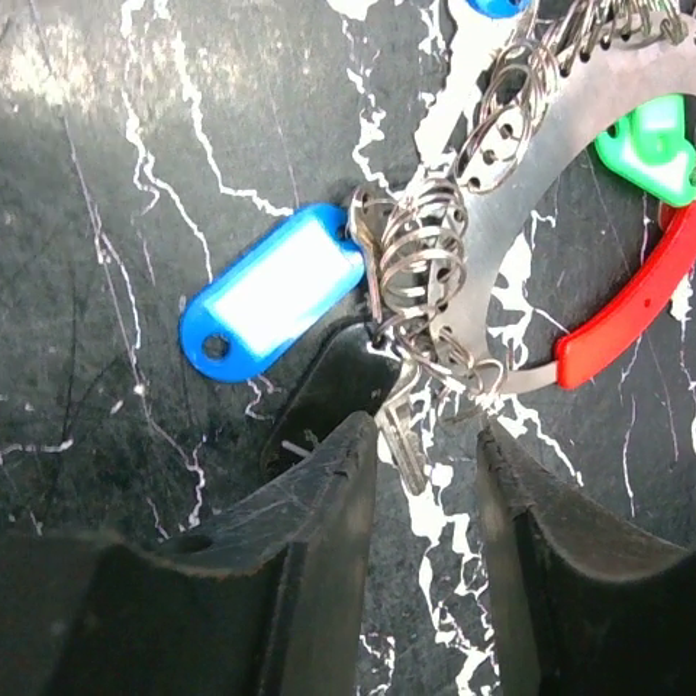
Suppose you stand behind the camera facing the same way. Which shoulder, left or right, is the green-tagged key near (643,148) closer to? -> right
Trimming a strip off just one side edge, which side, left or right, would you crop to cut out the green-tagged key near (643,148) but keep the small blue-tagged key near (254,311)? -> right
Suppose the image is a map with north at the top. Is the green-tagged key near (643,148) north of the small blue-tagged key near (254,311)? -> yes
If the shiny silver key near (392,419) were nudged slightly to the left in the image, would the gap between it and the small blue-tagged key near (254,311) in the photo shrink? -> yes
